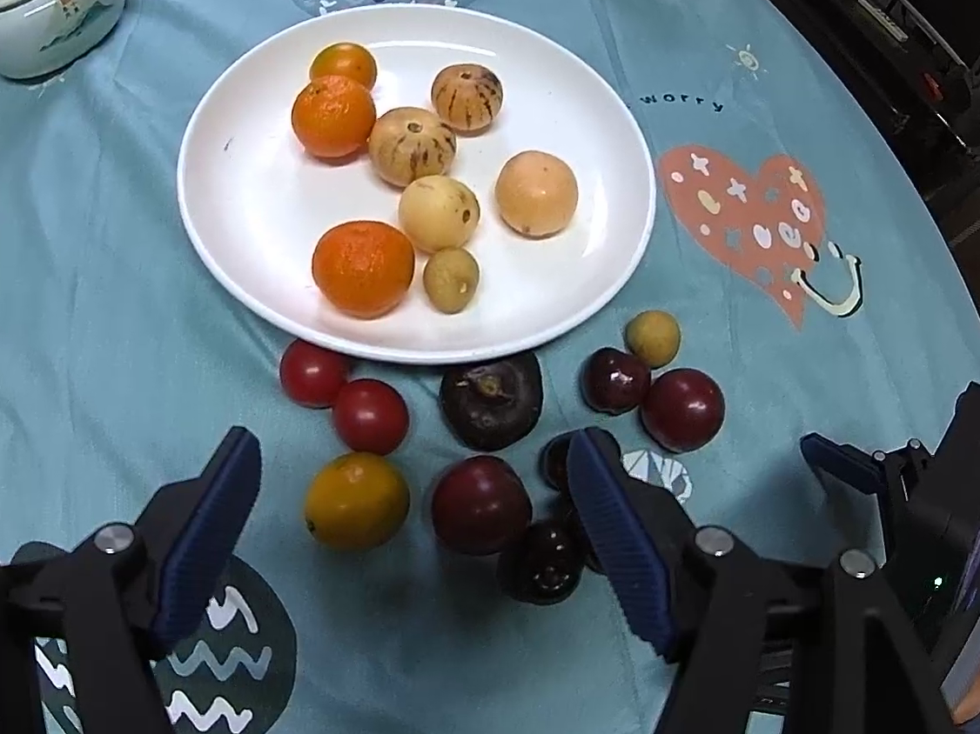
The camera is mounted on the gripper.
For the white plate at (260, 203) to end up horizontally centred in the image, which way sideways does it need to move?
A: right B: left

A

Is the white plate at (260, 203) a place that the yellow fruit at (357, 497) reaches by moving closer to the camera or farther from the camera?
A: closer B: farther

B

For reaching the yellow fruit at (357, 497), does the white plate at (260, 203) go up or down in the picture?
A: down B: up

A

vertically in the picture, does the orange at (361, 262) go down or up to reach the yellow fruit at (357, 497)?
A: up B: down

B

Is the orange at (361, 262) thinner than 100 mm in width?
A: No B: Yes

B

